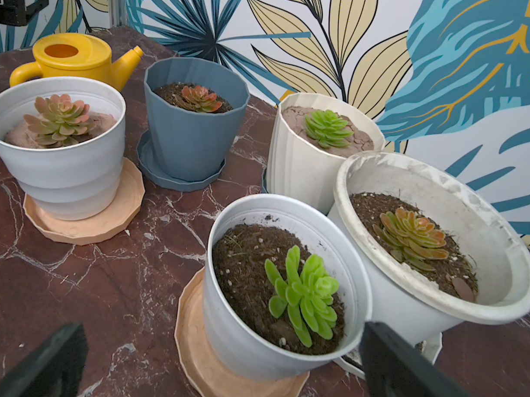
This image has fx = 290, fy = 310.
Is the white pot located at column 246, row 333 leftwards compared to the claw? Write 1 for yes and 0 for no.
0
Does the extended centerline of the gripper come within 5 cm of the green succulent located at column 304, row 294? Write 1 for yes and 0 for no.
0
Would the gripper still be short of the green succulent located at column 304, row 294 after advancing 20 cm in the direction it points? Write 1 for yes and 0 for no.
0
How far must the end effector move forward until its tips are level with the white pot located at column 246, row 333?
Around 5.9 cm
